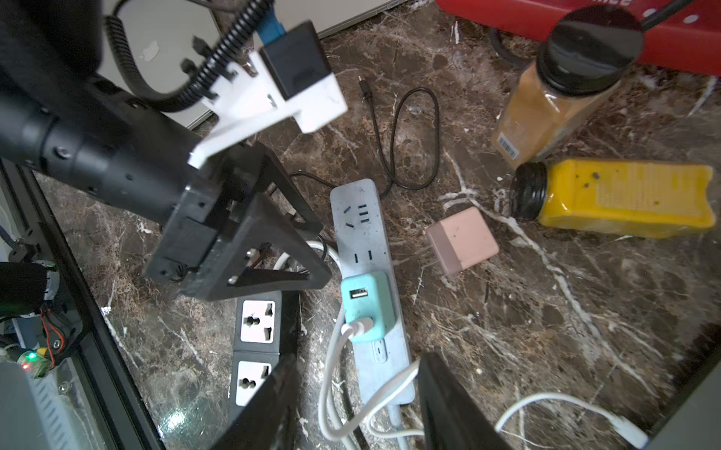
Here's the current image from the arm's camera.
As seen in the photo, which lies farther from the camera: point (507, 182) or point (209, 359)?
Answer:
Point (209, 359) lies farther out.
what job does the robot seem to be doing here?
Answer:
plugging or unplugging chargers and cables
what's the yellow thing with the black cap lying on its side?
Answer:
it's a yellow bottle.
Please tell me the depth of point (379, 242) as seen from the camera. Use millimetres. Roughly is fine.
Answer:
218 millimetres or so.
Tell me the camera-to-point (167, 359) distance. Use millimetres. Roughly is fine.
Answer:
Roughly 286 millimetres from the viewpoint.
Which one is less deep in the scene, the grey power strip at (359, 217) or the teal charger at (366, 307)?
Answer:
The closer one is the teal charger.
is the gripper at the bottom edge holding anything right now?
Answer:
it doesn't look like it's gripping anything, though a white cable runs right by its fingers.
